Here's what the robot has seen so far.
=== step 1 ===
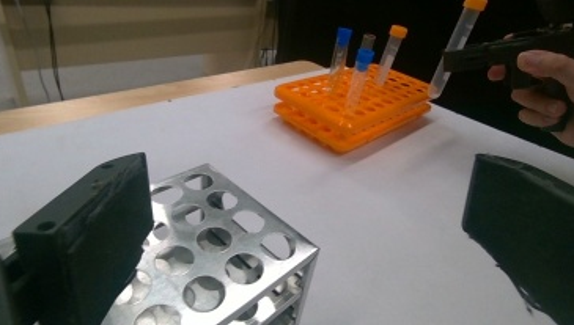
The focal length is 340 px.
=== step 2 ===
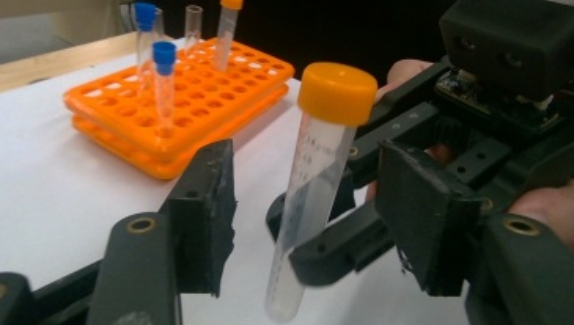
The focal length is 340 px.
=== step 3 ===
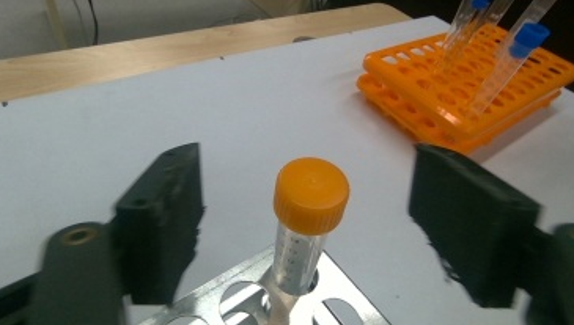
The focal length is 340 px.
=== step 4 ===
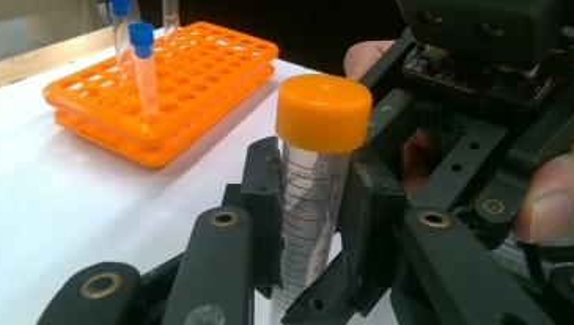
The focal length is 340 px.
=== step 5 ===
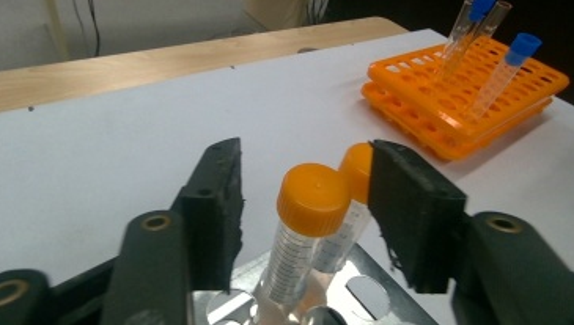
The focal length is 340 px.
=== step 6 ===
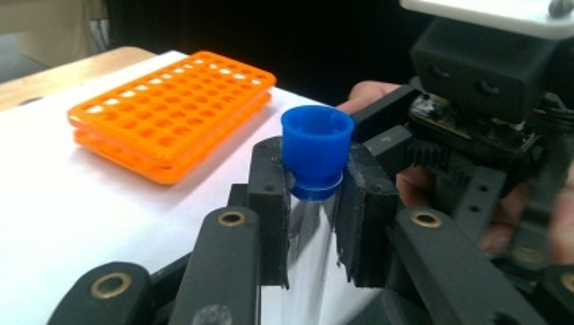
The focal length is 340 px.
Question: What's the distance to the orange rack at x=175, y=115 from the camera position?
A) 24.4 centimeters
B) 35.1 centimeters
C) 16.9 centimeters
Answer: B

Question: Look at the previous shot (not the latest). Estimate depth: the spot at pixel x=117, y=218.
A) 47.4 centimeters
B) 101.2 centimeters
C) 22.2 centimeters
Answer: C

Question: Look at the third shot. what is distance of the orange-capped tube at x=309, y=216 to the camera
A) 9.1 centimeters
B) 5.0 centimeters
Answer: A

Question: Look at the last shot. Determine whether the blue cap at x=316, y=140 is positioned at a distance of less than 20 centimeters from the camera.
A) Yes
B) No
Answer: A

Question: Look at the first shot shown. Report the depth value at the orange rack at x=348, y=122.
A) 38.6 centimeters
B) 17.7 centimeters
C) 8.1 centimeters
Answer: A

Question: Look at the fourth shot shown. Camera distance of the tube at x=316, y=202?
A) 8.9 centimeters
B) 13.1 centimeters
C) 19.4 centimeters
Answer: A

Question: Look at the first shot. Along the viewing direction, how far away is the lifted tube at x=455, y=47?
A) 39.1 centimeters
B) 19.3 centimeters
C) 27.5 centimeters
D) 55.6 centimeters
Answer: A

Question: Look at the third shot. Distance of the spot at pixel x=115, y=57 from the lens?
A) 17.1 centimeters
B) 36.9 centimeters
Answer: B

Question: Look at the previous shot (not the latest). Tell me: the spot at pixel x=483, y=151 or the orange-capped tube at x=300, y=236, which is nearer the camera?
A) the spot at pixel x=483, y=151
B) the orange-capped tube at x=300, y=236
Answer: B

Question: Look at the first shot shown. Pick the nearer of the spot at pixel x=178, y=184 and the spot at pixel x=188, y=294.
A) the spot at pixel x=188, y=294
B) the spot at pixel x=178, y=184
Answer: A

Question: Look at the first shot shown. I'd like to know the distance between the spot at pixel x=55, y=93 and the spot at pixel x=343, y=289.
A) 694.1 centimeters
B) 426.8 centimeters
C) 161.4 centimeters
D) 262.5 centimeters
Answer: C

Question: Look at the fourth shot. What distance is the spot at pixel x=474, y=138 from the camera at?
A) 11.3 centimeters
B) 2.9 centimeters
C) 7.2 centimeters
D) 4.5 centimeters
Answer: A

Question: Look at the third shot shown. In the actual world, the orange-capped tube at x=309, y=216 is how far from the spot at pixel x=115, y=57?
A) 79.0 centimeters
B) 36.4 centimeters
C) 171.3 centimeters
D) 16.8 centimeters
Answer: B

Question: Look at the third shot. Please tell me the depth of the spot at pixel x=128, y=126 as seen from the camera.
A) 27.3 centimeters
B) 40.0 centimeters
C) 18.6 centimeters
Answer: A

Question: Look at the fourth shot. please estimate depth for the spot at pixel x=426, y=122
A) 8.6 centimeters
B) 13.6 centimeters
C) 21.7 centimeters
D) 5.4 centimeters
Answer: B

